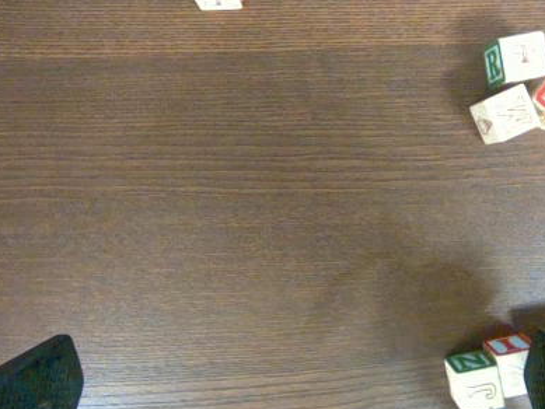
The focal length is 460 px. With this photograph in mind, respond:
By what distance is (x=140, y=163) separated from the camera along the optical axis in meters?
0.345

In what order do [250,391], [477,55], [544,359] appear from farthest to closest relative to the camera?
[250,391] > [477,55] > [544,359]

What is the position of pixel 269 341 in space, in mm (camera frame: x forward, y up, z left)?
(345, -103, 1)

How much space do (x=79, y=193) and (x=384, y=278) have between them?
236 millimetres

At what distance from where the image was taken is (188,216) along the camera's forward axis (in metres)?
0.345

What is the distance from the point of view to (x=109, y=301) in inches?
13.89

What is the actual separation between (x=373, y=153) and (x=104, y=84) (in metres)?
0.205

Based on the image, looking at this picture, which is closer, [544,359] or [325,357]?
[544,359]

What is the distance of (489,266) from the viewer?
0.328m

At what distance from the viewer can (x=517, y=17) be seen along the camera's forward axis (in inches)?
12.47

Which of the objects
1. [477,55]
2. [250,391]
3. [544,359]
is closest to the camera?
[544,359]

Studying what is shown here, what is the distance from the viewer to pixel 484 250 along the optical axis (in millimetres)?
328

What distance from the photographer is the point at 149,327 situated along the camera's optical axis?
352 mm

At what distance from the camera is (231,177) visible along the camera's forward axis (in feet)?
1.117

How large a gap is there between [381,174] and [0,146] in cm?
28.5

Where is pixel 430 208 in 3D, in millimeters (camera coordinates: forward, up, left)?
(330, -3, -118)

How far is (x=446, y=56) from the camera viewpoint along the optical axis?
1.059ft

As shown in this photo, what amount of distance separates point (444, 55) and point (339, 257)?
0.549 feet

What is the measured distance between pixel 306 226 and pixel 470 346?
153 mm

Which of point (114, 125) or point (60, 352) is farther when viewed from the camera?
point (114, 125)

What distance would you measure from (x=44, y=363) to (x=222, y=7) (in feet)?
0.965

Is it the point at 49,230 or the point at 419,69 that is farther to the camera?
the point at 49,230

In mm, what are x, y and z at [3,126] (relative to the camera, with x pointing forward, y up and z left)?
(352, 58, 200)
